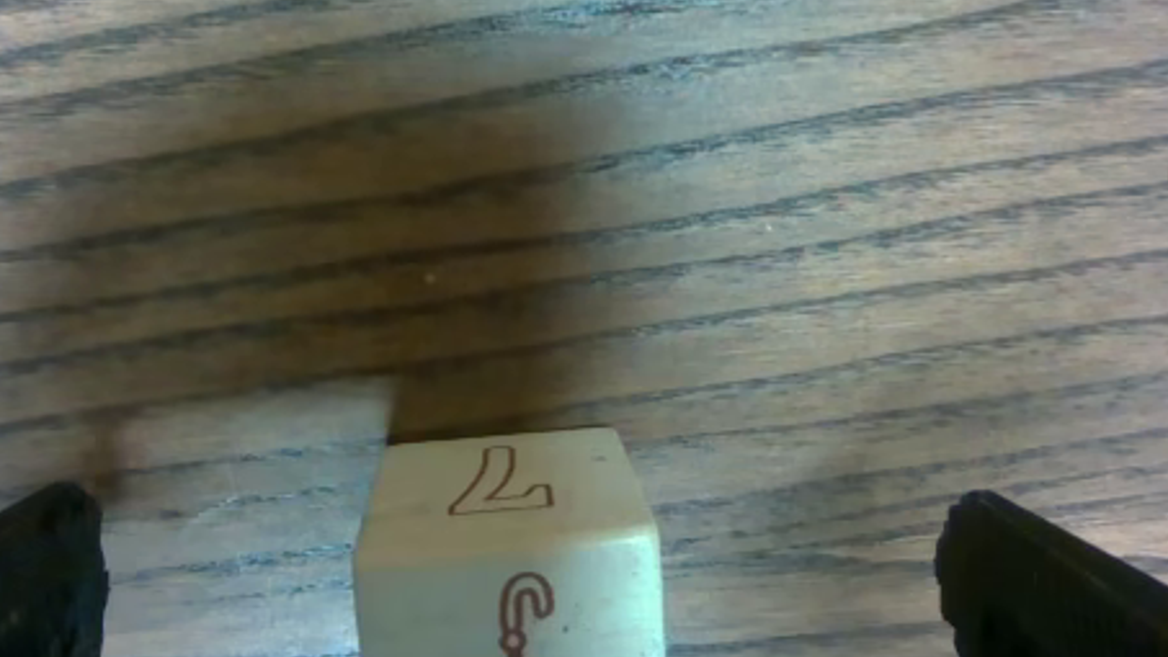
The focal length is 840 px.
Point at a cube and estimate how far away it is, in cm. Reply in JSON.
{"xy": [506, 552], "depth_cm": 8.1}
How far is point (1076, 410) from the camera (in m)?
0.116
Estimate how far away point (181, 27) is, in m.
0.100
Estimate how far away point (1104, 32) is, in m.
0.109
